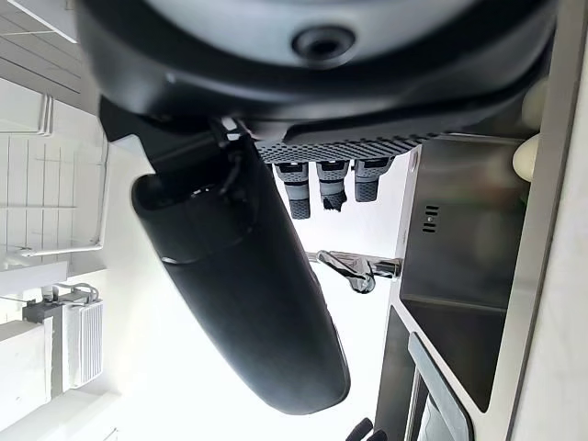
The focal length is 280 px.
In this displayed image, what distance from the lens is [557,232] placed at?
0.157 metres

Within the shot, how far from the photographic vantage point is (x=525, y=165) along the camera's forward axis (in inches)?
14.89

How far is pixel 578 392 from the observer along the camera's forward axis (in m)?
0.130

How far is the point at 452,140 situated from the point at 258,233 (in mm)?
455

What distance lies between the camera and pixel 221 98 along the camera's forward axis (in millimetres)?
48

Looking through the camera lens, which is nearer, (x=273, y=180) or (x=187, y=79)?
(x=187, y=79)

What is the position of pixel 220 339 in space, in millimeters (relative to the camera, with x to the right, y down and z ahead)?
(-18, 28, 70)

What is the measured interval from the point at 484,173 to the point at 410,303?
226 mm

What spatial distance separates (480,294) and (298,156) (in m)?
0.455

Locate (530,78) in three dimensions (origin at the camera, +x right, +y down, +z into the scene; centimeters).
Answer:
(4.2, -2.7, 4.9)

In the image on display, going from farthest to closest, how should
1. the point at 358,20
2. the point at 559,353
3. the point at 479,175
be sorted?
the point at 479,175 → the point at 559,353 → the point at 358,20

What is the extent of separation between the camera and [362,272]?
482mm

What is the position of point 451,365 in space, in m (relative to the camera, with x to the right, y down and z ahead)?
(0.163, 0.139, 0.285)

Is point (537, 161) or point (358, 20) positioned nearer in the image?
point (358, 20)

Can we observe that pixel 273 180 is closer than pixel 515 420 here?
Yes

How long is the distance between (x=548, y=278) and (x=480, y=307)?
315 millimetres

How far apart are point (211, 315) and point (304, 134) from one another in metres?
0.046

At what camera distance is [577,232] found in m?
0.143

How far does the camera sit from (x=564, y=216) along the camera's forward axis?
153mm

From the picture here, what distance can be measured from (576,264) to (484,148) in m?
0.330

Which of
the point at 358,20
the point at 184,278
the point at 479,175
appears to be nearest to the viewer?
the point at 358,20

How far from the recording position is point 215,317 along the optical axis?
66mm

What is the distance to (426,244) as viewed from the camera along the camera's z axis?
0.440 meters
